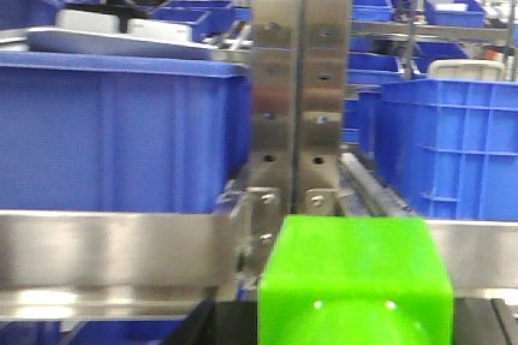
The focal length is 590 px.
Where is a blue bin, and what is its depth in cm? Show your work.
Position in the image: (79, 132)
Opposite edges: (107, 211), (110, 57)
Apparent size = sqrt((110 - 107)^2 + (211 - 57)^2) = 154 px
True size ≈ 14.7 cm
Distance from the camera = focal length * true size / apparent size = 590 * 14.7 / 154 = 56.3 cm
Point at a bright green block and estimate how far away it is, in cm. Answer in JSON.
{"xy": [357, 289], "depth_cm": 8.7}
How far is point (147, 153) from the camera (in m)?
0.575
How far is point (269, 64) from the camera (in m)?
0.654
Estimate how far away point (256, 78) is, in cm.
65.1
